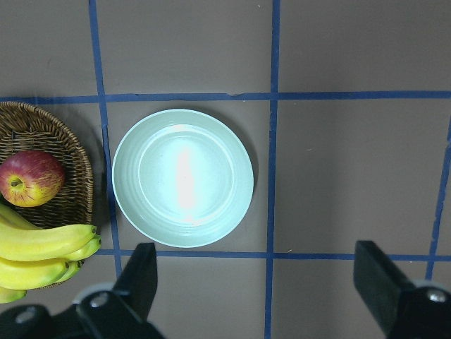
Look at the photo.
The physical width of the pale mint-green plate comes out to 19.5 cm.
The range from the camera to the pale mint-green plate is 47.1 cm.
